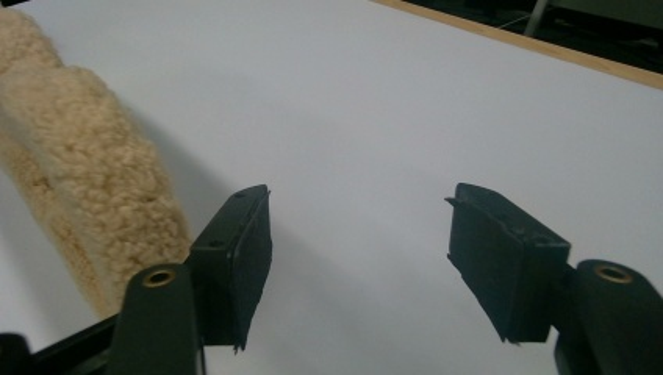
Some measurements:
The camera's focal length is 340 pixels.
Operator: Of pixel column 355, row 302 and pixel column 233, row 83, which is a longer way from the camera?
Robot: pixel column 233, row 83
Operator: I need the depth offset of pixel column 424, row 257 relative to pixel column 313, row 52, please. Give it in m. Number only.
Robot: -0.155
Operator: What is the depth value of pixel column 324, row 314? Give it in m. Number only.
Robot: 0.190
